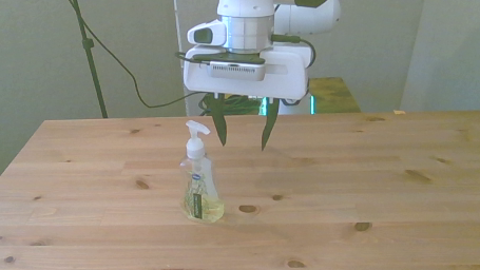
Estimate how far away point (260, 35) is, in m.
0.601
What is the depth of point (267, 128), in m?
0.683
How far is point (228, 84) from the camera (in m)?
0.662
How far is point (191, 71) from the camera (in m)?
0.669
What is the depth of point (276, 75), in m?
0.634
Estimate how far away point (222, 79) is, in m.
0.661
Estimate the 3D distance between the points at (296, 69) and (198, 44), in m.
0.153
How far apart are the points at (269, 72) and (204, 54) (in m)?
0.106
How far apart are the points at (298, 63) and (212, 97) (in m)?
0.153
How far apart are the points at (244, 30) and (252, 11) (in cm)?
2.8
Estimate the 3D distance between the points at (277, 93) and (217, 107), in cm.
10.6
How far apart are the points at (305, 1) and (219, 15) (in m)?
0.144
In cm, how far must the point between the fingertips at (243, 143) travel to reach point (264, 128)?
5.5
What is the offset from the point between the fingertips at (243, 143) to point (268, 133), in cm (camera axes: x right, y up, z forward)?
4.1, 1.7, -3.4
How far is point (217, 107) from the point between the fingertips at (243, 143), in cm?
8.1
